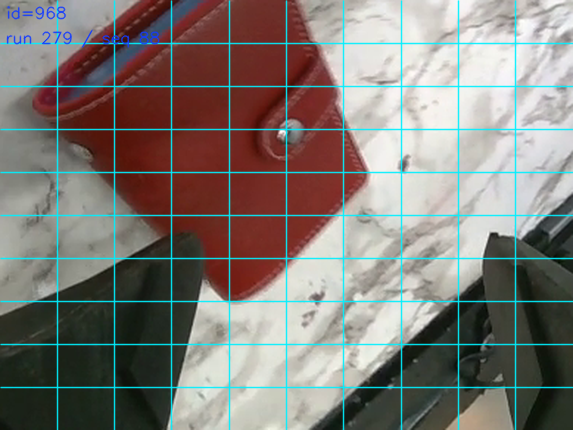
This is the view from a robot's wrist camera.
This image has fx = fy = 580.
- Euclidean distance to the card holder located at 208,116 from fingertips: 5.8 centimetres
